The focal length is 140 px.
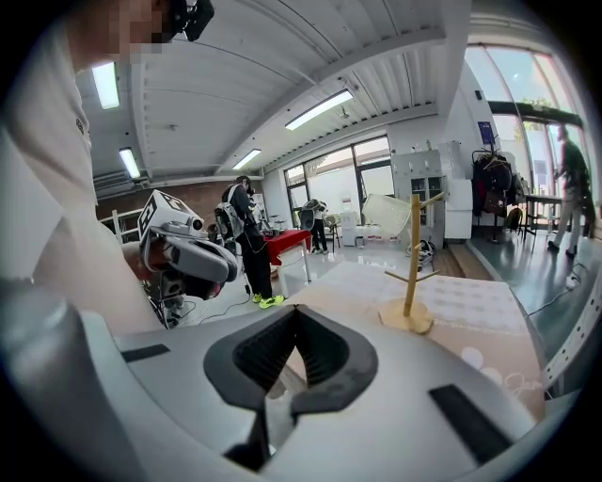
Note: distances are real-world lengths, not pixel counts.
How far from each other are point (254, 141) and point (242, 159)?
534mm

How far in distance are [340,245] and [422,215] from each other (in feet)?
6.536

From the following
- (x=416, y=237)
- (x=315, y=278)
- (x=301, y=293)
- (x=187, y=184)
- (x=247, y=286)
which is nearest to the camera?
(x=416, y=237)

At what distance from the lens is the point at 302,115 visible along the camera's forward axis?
5.929ft

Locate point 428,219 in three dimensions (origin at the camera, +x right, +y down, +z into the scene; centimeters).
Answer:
(235.6, -33.5, 206.7)

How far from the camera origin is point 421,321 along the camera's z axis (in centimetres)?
28.4

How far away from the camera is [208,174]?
4025 millimetres

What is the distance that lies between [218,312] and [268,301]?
0.733 m

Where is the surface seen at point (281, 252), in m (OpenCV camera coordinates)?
(-0.213, 0.174, 1.673)

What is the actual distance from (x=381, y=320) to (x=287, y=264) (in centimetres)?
275.1

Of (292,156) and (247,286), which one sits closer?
(247,286)

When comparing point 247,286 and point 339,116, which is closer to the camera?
point 247,286

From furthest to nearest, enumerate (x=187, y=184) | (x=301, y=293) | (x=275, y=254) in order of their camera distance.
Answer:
1. (x=187, y=184)
2. (x=275, y=254)
3. (x=301, y=293)

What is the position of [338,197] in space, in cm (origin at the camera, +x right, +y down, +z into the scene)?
(110.6, -117.4, 391.9)

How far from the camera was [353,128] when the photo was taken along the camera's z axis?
9.147 feet

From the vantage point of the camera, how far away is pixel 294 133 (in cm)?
300.4

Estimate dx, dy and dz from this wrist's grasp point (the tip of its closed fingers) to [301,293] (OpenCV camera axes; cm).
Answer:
(1.5, 17.8, 46.7)

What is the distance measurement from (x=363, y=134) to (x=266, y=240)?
3328 millimetres

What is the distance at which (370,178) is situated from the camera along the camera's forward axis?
3269 mm

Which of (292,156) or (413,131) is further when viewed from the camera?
(292,156)

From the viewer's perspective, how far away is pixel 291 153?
162.86 inches

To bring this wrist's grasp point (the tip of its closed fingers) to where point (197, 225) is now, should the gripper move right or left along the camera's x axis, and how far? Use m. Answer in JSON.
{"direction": "left", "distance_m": 0.166}

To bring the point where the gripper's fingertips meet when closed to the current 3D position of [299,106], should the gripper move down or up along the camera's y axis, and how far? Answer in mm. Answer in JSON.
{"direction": "up", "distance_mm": 2404}

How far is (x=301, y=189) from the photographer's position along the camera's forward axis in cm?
470.7

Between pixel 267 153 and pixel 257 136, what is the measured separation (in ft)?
3.773

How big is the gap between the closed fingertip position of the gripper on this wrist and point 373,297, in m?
0.466

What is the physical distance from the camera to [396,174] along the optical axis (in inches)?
90.13
